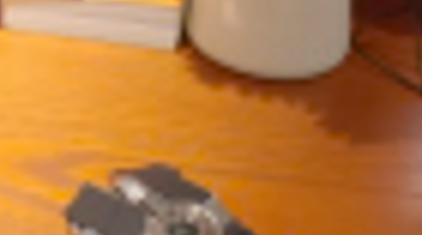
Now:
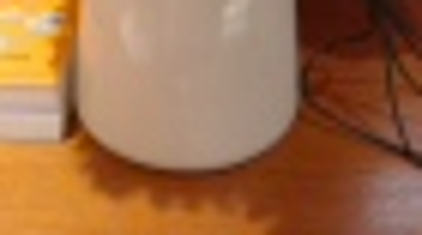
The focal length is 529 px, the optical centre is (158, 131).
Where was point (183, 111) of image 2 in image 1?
[267, 31]
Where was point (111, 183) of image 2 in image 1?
[209, 80]
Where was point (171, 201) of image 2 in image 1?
[251, 94]
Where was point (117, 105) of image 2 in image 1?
[219, 28]
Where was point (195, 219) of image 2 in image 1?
[267, 108]
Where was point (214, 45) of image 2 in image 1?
out of view
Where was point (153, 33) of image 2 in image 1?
out of view
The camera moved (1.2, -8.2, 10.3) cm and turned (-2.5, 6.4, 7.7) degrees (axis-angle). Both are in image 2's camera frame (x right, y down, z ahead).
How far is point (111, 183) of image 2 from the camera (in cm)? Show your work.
Match in image 1: (209, 80)
Lens distortion: small
With the camera's turn undone = (209, 80) rotated by (2.5, -6.4, -7.7) degrees = (141, 54)
Parallax in y = 54 - 183 = -129 px
Pixels from centre = 54 - 131 = -77 px
Depth = (focal length * move down - pixels from centre * move ahead) / parallax = (529 * (-8.2) - (-77) * 10.3) / (-129) = (-4337.8 - (-793.1)) / (-129) = -3544.7 / (-129) = 27.5 cm
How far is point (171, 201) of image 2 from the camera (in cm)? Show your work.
Match in image 1: (251, 94)
Lens distortion: small
With the camera's turn undone = (251, 94) rotated by (2.5, -6.4, -7.7) degrees = (184, 63)
Parallax in y = 63 - 201 = -138 px
Pixels from centre = 63 - 131 = -68 px
Depth = (focal length * move down - pixels from centre * move ahead) / parallax = (529 * (-8.2) - (-68) * 10.3) / (-138) = (-4337.8 - (-700.4)) / (-138) = -3637.4 / (-138) = 26.4 cm
